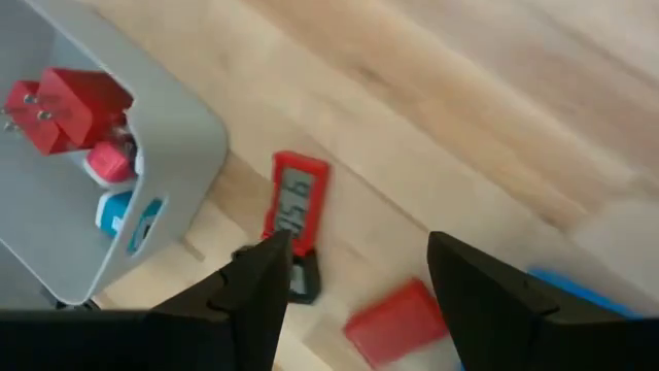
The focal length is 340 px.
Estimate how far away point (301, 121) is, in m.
0.220
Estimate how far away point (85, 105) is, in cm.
20.7
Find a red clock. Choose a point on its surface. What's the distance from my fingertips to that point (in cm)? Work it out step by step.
Where the fingertips would meet: at (362, 244), depth ≈ 10.9 cm
Red clock: at (301, 171), depth ≈ 21.4 cm
Ahead = object depth - fingertip depth = 21.4 - 10.9 = 10.5 cm
Right of the fingertips ≈ -2.9 cm
Down from the fingertips ≈ -2.8 cm
Total distance = sqrt(ahead^2 + right^2 + down^2) = sqrt(10.5^2 + (-2.9)^2 + (-2.8)^2) = 11.2 cm
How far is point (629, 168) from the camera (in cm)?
16.6
